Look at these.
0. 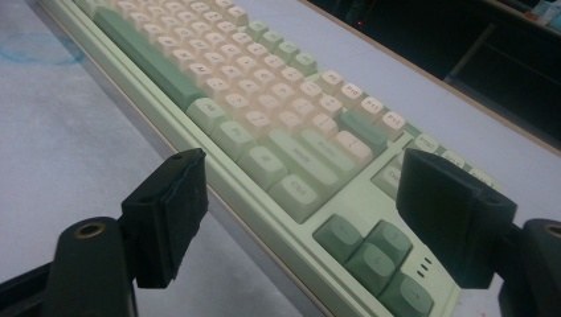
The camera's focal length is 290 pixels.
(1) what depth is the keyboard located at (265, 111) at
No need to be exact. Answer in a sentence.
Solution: In camera coordinates, the keyboard located at (265, 111) has a depth of 18 cm.
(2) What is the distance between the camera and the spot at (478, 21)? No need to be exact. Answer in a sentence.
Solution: The spot at (478, 21) is at a depth of 130 cm.
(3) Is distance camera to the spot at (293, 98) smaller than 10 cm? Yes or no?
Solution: No.
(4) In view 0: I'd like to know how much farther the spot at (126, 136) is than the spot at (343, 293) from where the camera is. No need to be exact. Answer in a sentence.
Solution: The camera's distance to the spot at (126, 136) is greater than its distance to the spot at (343, 293) by 5 cm.
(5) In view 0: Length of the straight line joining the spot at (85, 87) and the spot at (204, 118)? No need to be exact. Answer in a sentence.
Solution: Going straight from the spot at (85, 87) to the spot at (204, 118) covers 9 cm.
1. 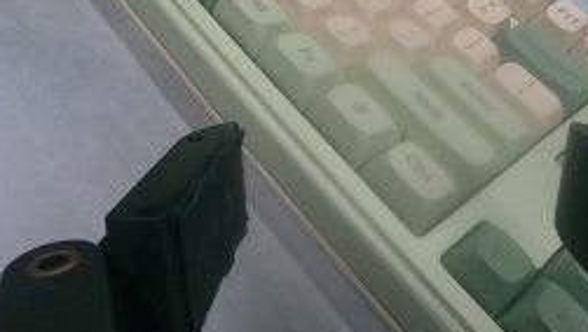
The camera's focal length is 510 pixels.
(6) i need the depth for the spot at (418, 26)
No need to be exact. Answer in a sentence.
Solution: In camera coordinates, the spot at (418, 26) has a depth of 16 cm.
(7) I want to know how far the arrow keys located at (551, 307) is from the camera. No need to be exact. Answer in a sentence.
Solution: The range from the camera to the arrow keys located at (551, 307) is 11 cm.
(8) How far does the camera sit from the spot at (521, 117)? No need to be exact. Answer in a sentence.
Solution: The spot at (521, 117) is at a depth of 15 cm.
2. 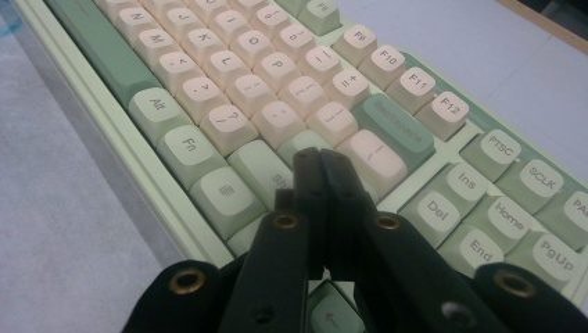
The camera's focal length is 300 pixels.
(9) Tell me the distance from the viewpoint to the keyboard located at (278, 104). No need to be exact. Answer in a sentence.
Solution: The keyboard located at (278, 104) is at a depth of 13 cm.
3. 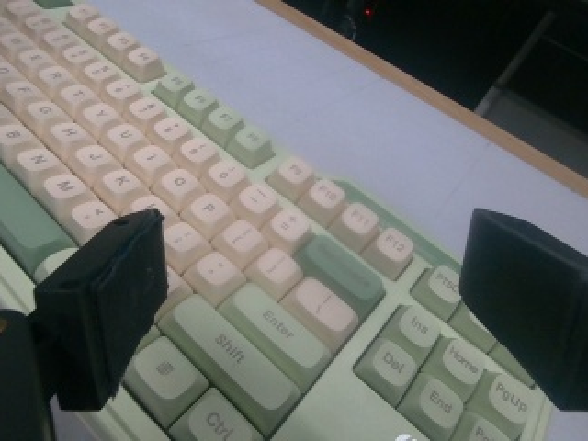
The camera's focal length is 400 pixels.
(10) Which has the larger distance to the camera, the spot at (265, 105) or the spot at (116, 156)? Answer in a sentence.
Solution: Depth comparison of the spot at (265, 105) and the spot at (116, 156): the farther is the spot at (265, 105).
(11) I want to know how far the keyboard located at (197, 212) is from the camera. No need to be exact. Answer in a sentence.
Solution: The range from the camera to the keyboard located at (197, 212) is 16 cm.
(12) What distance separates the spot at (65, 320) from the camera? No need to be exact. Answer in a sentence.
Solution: The camera depth at the spot at (65, 320) is 6 cm.
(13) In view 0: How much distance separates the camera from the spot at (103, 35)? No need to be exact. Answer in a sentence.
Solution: The image puts the spot at (103, 35) at a depth of 20 cm.
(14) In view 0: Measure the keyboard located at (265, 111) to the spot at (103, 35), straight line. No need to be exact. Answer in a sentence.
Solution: From the keyboard located at (265, 111) to the spot at (103, 35) it is 13 cm.
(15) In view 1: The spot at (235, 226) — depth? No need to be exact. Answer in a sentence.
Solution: Measured from the camera, the spot at (235, 226) is 9 cm away.
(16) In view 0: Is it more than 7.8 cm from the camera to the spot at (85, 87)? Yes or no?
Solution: Yes.
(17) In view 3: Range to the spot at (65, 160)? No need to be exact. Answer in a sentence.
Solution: Measured from the camera, the spot at (65, 160) is 17 cm away.
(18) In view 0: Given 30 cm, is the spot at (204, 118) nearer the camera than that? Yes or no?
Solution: Yes.
